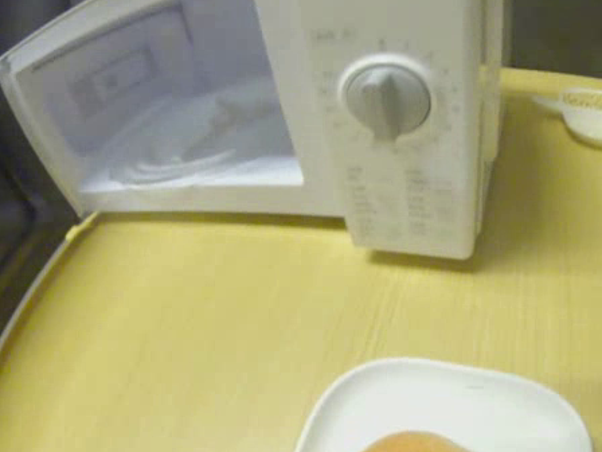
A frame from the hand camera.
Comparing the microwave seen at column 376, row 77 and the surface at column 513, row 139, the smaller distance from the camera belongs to the microwave seen at column 376, row 77.
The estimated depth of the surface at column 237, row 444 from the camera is 205 mm.
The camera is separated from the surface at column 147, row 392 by 255 mm.
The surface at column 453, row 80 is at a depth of 178 mm.
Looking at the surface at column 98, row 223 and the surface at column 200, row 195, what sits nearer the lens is the surface at column 200, row 195.
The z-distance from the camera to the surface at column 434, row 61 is 175 mm.
